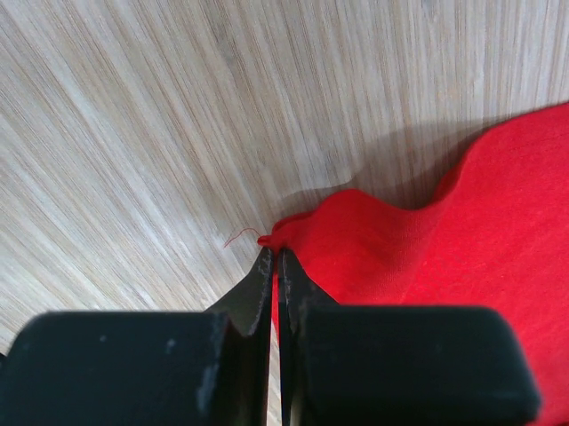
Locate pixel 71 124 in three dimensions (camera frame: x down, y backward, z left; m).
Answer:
(-0.030, -0.115, 0.071)

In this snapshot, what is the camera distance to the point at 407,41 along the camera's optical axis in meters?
0.122

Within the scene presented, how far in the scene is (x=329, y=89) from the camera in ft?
0.413

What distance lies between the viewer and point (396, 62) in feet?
0.411

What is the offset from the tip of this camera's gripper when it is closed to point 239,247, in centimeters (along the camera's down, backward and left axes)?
(-0.4, -0.7, 1.7)

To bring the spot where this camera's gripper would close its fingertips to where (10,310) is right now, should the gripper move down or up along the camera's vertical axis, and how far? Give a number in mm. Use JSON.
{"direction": "down", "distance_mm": 23}

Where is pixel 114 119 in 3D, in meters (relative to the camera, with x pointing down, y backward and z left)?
(-0.032, -0.117, 0.058)

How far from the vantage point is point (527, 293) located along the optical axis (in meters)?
0.215

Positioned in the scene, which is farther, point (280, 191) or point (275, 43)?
point (280, 191)

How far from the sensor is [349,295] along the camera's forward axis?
0.583 ft

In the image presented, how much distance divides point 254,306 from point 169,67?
0.264 ft

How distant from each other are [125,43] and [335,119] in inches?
2.94

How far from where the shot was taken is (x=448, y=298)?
0.671 ft

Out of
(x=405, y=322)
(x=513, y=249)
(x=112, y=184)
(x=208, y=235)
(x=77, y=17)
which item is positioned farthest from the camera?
(x=513, y=249)

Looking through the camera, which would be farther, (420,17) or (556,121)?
(556,121)

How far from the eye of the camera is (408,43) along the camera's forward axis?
0.122 m

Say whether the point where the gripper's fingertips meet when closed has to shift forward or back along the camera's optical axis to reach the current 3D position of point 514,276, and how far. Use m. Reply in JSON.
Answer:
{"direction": "forward", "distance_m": 0.055}

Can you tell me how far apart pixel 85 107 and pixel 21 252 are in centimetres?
6.8

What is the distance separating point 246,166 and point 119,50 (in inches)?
2.22

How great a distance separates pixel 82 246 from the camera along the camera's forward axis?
14.1 cm

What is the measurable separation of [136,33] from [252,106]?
0.042 m

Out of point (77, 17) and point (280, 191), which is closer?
point (77, 17)

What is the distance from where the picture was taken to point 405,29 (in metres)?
0.120

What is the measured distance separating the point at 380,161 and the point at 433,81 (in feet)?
0.117

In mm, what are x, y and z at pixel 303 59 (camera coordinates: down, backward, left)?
(-53, -118, -6)

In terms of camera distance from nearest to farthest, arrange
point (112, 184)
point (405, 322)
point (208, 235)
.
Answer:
point (405, 322) < point (112, 184) < point (208, 235)

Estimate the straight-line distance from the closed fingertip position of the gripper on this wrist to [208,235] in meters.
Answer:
0.031
